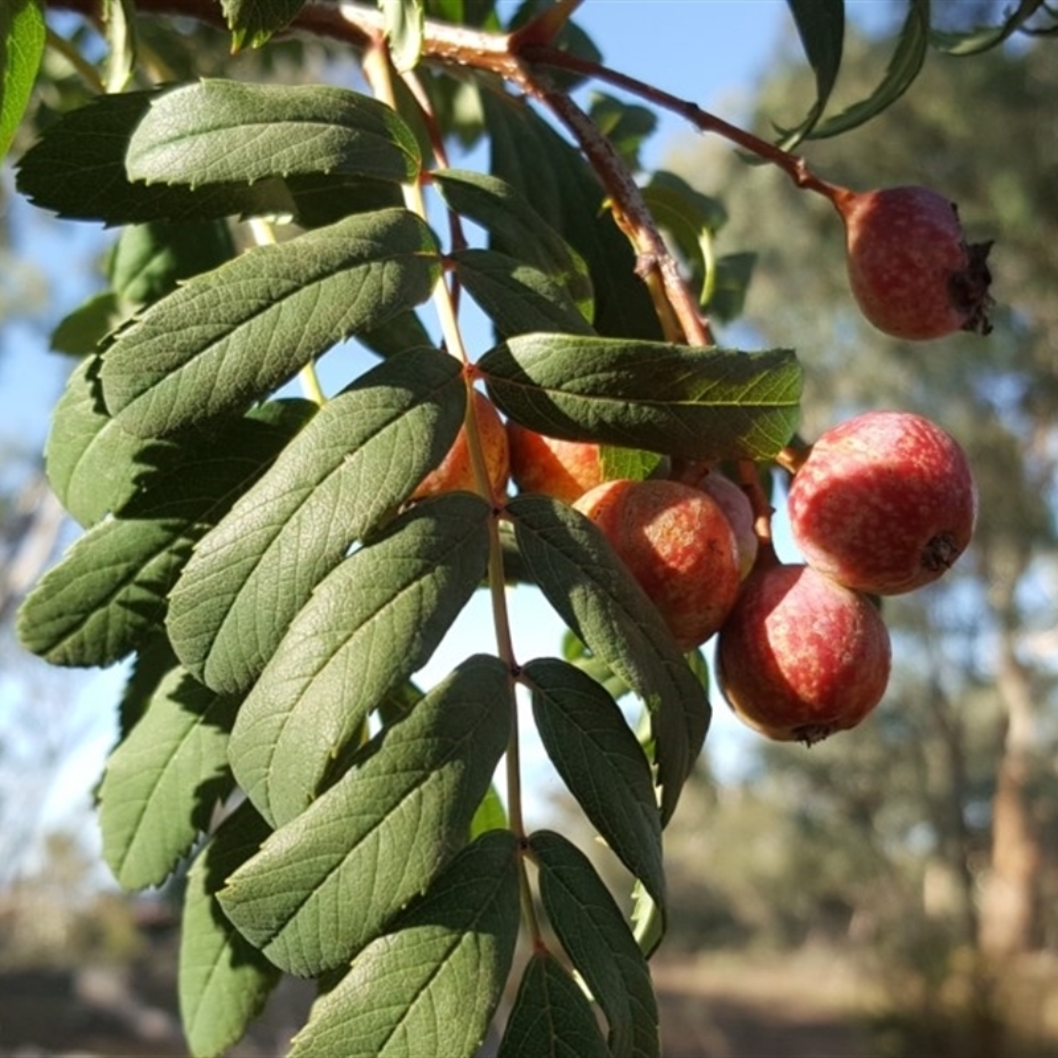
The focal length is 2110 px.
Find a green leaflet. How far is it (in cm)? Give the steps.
Location: (311, 513)
Opposite edges: (184, 661), (448, 357)
Size in the image = sqrt((448 - 184)^2 + (661 - 357)^2) = 403 px
Actual size ≈ 4.9 cm
Distance from the camera = focal length * actual size / size in the image = 2110 * 4.9 / 403 = 25.7 cm
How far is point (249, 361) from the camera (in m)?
0.262
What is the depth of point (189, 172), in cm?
27.0
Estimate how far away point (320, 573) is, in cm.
25.4
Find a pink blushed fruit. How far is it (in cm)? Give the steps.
Location: (884, 503)
Opposite edges: (796, 544), (968, 463)
Size in the image = sqrt((968 - 796)^2 + (544 - 463)^2) = 190 px
Actual size ≈ 2.6 cm
Distance from the camera = focal length * actual size / size in the image = 2110 * 2.6 / 190 = 28.9 cm
